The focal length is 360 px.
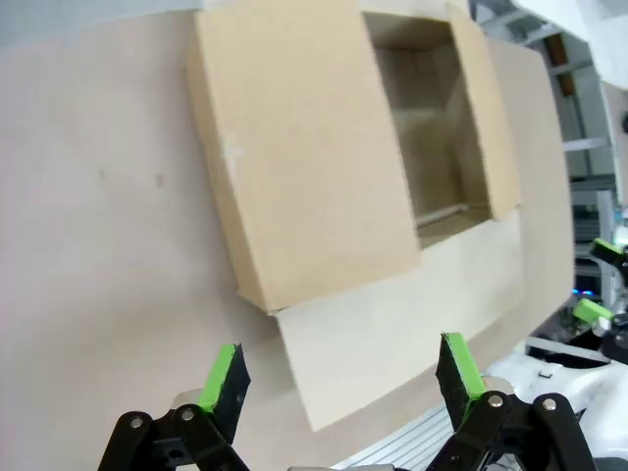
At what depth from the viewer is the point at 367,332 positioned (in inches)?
12.53

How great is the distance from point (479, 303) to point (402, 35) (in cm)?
34.6

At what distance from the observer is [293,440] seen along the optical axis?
0.398 meters

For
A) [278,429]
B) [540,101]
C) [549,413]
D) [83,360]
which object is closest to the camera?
[549,413]

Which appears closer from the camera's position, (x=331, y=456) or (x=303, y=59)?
(x=303, y=59)

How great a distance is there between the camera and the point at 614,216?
3.902 feet

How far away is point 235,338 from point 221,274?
0.071 m

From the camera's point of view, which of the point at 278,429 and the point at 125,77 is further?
the point at 278,429

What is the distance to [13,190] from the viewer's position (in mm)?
254

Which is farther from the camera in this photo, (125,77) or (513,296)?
(513,296)

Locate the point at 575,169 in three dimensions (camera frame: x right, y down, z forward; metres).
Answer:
(1.903, -0.521, 2.058)

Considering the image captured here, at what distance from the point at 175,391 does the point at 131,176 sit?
22.5cm

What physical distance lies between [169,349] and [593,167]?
2.777 meters

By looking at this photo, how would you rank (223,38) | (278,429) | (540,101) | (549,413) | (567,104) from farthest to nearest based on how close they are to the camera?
(567,104)
(540,101)
(278,429)
(223,38)
(549,413)

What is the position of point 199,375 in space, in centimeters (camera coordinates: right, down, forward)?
(-12.1, 14.2, 34.6)

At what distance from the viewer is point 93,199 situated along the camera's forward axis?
29.4 centimetres

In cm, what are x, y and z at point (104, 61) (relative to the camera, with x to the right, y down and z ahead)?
(-21.5, -18.4, 28.7)

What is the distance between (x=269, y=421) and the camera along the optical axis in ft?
1.256

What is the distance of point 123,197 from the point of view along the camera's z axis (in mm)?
308

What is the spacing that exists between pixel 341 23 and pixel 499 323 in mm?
554

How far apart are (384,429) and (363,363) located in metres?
0.221

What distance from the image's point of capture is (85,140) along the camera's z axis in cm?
28.7

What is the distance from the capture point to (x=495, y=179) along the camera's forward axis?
1.111ft
